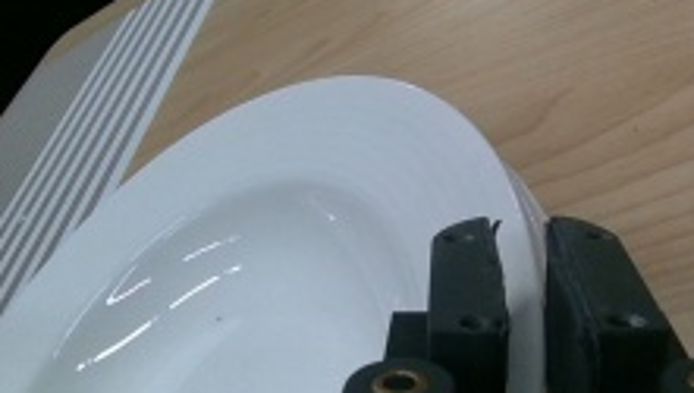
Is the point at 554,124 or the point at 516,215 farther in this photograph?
the point at 554,124

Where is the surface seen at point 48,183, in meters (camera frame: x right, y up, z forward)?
(-0.196, 0.007, 0.497)

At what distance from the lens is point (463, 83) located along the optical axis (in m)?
0.254

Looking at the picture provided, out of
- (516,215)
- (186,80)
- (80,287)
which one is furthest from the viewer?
(186,80)

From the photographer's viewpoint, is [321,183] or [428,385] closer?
[428,385]

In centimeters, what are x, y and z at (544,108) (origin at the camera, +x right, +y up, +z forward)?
(6.5, 2.9, 21.7)

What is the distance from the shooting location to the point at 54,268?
0.790 feet

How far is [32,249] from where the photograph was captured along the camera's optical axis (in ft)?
1.436

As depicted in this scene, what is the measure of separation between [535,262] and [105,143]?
1.372 ft

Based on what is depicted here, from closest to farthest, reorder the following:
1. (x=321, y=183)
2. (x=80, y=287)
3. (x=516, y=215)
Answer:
(x=516, y=215) → (x=321, y=183) → (x=80, y=287)

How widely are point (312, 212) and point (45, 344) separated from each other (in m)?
0.102

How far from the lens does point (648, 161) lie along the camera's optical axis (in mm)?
177

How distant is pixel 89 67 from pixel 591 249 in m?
0.599

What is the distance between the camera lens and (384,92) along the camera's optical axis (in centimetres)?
17.0

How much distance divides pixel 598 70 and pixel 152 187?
14.8 centimetres

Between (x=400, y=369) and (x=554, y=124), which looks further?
(x=554, y=124)

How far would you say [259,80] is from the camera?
1.218 feet

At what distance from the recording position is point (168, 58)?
0.498 metres

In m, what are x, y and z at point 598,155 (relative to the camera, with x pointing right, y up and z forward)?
(0.073, 0.012, 0.191)

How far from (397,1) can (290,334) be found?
0.632 feet

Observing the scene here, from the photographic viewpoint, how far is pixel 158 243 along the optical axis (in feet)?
0.723

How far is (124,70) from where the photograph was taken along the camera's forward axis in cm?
54.5
